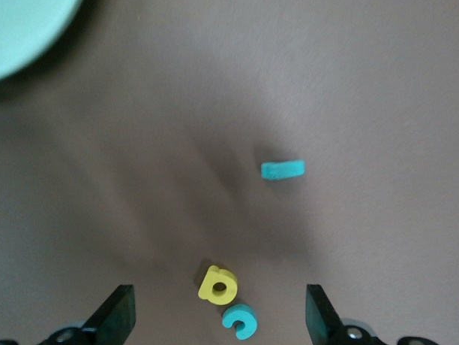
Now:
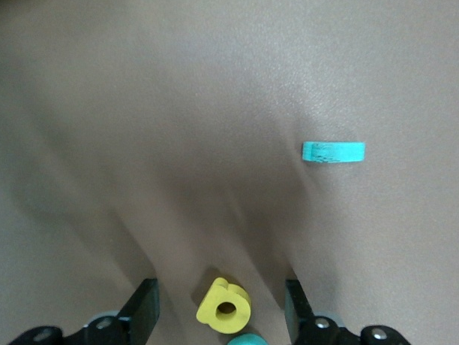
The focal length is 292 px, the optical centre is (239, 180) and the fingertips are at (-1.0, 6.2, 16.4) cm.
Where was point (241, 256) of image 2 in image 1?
[226, 249]
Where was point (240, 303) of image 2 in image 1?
[229, 282]
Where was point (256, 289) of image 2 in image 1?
[240, 270]
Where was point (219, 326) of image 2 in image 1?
[215, 300]
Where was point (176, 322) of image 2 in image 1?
[183, 300]
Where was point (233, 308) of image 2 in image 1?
[224, 286]
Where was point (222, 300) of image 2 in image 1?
[215, 281]
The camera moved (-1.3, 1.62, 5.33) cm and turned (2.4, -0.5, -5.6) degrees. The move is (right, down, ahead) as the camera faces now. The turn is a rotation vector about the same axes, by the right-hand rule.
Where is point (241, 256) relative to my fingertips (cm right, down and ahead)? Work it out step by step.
In image 1: (226, 249)
Lens distortion: small
Without the rotation = (226, 249) rotated by (-2.4, 0.5, 5.6) degrees = (221, 260)
Disparity in x = 221 - 241 = -20 px
Pixels from centre = 221 - 239 = -18 px
Depth = (focal length * move right - pixels from centre * move ahead) / disparity = (292 * (-1.3) - (-18) * 5.33) / (-20) = (-379.6 - (-95.94)) / (-20) = -283.66 / (-20) = 14.2 cm
Right of the camera = (x - centre x) * depth / focal length = (241 - 239) * 14.2 / 292 = 0.1 cm
Down from the camera = (y - centre y) * depth / focal length = (256 - 180) * 14.2 / 292 = 3.7 cm
Offset = (right, down, depth) - fingertips = (0.1, 3.7, 14.2) - (-1.0, 6.2, 16.4) = (1.1, -2.5, -2.2) cm
Between the fingers? no
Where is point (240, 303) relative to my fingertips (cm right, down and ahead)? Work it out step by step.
In image 1: (229, 282)
Lens distortion: small
Without the rotation = (229, 282) rotated by (-2.4, 0.5, 5.6) degrees = (221, 295)
Disparity in x = 221 - 240 = -19 px
Pixels from centre = 221 - 239 = -18 px
Depth = (focal length * move right - pixels from centre * move ahead) / disparity = (292 * (-1.3) - (-18) * 5.33) / (-19) = (-379.6 - (-95.94)) / (-19) = -283.66 / (-19) = 14.9 cm
Right of the camera = (x - centre x) * depth / focal length = (240 - 239) * 14.9 / 292 = 0.1 cm
Down from the camera = (y - centre y) * depth / focal length = (303 - 180) * 14.9 / 292 = 6.3 cm
Offset = (right, down, depth) - fingertips = (0.1, 6.3, 14.9) - (-1.0, 6.2, 16.4) = (1.1, 0.1, -1.5) cm
Between the fingers? yes
